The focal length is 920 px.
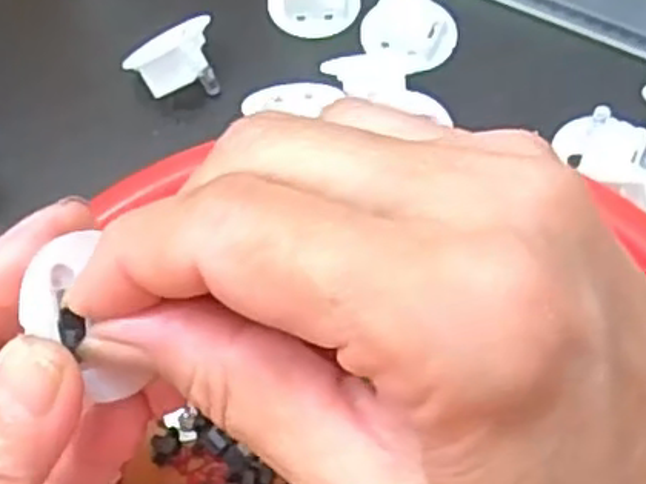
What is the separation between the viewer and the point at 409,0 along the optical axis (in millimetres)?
316

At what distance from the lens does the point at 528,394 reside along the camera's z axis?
131mm

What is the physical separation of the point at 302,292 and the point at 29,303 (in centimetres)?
6.2

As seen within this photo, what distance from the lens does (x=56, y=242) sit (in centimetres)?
17.7

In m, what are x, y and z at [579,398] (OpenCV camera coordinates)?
(0.038, 0.023, 0.138)

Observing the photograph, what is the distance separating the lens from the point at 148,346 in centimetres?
16.7

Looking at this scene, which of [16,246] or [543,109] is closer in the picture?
[16,246]

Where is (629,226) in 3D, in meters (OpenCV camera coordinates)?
(0.088, -0.004, 0.267)

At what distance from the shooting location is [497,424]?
5.30 inches

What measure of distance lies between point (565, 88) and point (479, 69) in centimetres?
3.0

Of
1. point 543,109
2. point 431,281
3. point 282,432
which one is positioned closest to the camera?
point 431,281

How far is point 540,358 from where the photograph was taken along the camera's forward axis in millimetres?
129

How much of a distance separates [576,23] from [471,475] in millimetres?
222

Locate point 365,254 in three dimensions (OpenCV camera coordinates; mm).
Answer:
(6, 2, 133)

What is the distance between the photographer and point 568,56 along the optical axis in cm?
32.3

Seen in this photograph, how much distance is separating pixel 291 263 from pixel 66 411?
0.057 m

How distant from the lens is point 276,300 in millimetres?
139

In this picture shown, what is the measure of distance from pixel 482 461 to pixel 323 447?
0.032 m

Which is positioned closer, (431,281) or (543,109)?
(431,281)

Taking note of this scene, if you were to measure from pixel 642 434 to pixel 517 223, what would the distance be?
0.042 meters

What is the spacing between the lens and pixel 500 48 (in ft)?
1.070

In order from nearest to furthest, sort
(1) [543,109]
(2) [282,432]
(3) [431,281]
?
(3) [431,281]
(2) [282,432]
(1) [543,109]

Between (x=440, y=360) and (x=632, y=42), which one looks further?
(x=632, y=42)
